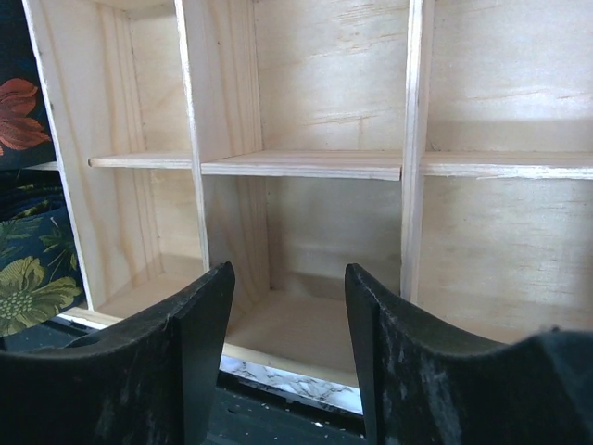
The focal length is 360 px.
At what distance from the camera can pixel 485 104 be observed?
0.140 meters

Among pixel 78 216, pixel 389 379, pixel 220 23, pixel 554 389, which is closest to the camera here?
pixel 554 389

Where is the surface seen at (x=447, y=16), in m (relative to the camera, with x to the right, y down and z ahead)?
(0.056, -0.079, 0.136)

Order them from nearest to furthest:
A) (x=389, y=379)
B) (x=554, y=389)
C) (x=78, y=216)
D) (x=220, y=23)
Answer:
(x=554, y=389), (x=389, y=379), (x=220, y=23), (x=78, y=216)

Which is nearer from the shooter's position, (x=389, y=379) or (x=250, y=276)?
(x=389, y=379)

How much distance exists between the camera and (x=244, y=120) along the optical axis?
15.9 cm

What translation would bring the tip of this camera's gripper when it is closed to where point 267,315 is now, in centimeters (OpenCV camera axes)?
(-0.9, 2.3, 2.0)

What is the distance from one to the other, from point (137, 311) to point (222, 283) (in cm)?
7.2

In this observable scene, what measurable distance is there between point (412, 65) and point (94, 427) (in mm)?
113

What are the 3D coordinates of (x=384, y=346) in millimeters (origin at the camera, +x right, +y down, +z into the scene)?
(19, 26, 79)

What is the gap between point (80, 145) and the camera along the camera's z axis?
17.0 centimetres

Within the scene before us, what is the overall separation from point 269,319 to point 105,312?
0.085 meters

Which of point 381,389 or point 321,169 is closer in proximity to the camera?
point 381,389

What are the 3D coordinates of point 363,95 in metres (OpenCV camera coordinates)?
(0.028, -0.056, 0.156)

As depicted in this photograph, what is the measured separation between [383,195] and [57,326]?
28.8 cm

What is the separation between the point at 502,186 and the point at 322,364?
0.329 feet

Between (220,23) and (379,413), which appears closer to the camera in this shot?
(379,413)

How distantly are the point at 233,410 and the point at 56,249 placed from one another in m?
0.150

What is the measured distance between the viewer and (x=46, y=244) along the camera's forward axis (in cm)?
17.1

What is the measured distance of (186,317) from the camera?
0.311ft

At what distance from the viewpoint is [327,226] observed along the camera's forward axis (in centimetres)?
17.8

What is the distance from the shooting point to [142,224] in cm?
20.7

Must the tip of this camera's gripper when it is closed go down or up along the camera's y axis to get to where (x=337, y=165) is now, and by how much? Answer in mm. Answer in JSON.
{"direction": "up", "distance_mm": 40}

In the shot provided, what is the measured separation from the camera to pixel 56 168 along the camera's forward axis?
0.172m

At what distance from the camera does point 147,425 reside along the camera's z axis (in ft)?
0.238

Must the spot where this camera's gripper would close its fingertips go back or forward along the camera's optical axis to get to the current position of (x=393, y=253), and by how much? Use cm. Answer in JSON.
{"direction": "forward", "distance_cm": 2.0}

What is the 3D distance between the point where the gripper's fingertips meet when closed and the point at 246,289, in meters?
0.030
